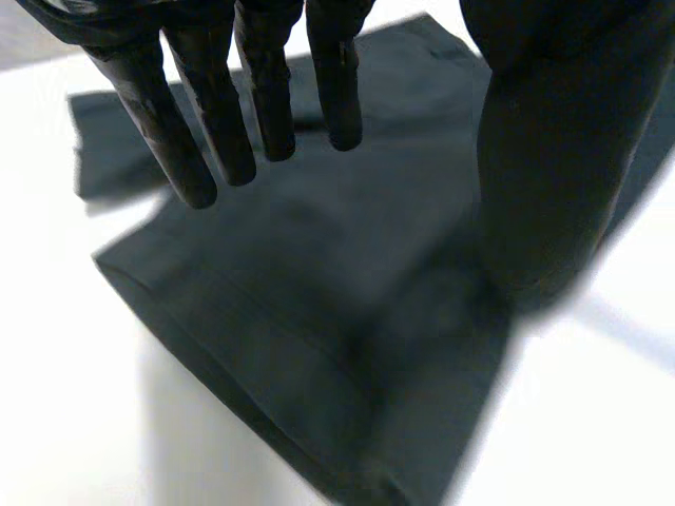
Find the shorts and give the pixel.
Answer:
(316, 306)

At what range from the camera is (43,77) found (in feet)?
1.881
